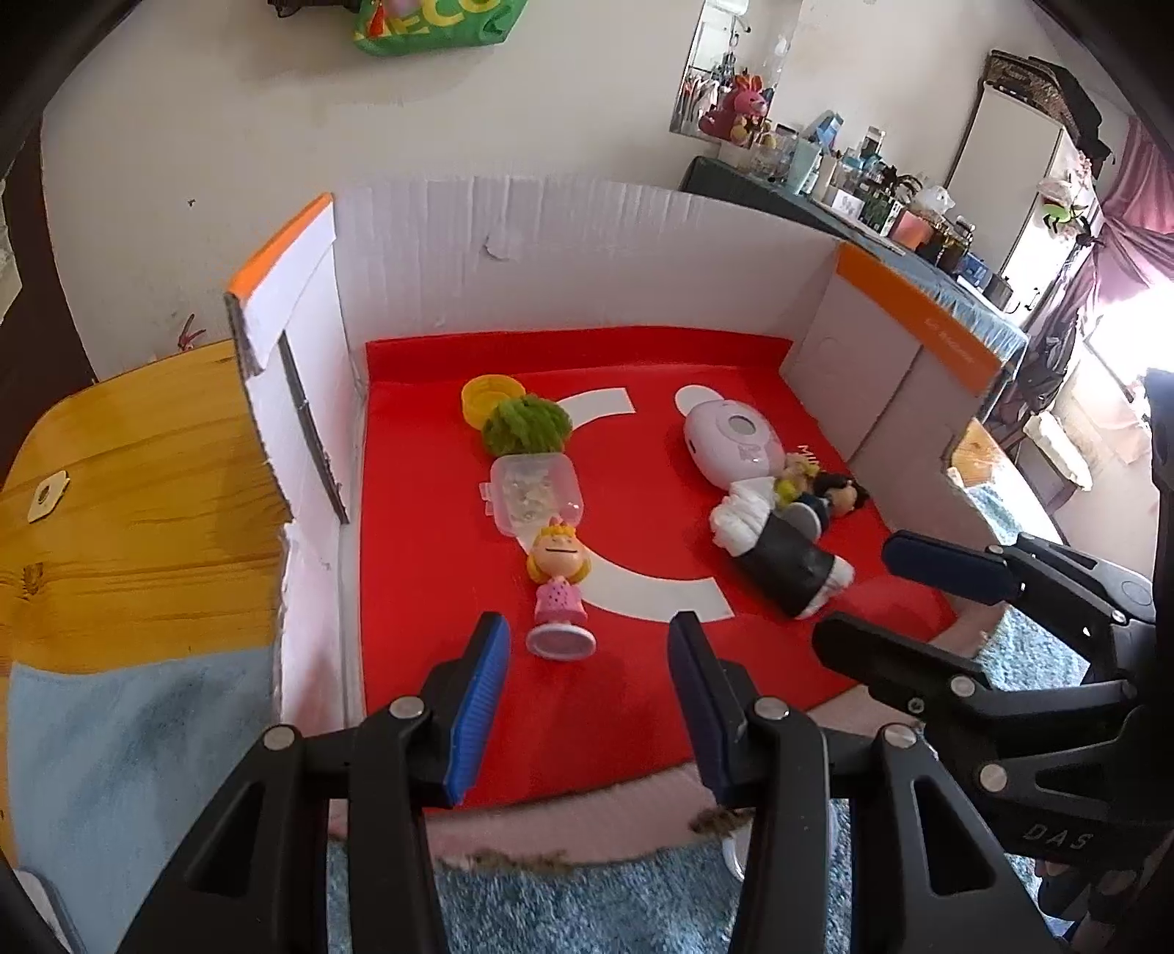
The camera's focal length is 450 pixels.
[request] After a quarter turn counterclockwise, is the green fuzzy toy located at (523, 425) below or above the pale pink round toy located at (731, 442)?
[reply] Below.
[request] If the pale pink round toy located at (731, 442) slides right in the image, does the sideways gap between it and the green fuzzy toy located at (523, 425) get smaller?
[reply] No.
